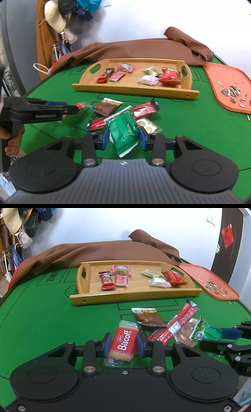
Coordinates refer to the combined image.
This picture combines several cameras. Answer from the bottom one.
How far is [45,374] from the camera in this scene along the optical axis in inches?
1.80

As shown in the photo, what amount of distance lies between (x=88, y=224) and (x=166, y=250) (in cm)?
65.7

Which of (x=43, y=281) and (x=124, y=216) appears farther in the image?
(x=124, y=216)

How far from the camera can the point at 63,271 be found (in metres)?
0.42

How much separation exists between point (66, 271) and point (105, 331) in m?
0.35

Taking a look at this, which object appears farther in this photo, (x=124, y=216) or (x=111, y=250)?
(x=124, y=216)

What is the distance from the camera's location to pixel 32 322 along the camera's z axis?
197mm

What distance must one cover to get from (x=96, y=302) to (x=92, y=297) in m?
0.02

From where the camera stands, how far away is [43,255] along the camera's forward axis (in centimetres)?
36.2

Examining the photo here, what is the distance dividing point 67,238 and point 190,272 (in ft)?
3.11

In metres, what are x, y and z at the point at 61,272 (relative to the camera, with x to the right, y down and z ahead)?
(-0.259, -0.140, 0.410)

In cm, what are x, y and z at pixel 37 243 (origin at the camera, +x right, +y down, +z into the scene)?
(-79.1, -56.9, 71.5)

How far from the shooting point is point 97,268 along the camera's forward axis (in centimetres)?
41.5

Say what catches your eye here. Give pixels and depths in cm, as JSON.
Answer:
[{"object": "brown cloth", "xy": [102, 250], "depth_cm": 45.3}, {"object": "long red bar", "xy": [180, 324], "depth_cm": 20.5}, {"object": "pink jelly cup", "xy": [186, 331], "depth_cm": 18.2}, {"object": "brown packet", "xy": [148, 318], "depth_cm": 20.9}, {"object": "orange tray", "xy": [208, 278], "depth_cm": 48.1}, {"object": "wooden tray", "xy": [113, 297], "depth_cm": 25.9}]

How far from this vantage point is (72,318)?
222 mm

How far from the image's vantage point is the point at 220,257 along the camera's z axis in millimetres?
1117

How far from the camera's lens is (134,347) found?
14.0 centimetres

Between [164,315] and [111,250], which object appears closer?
[164,315]
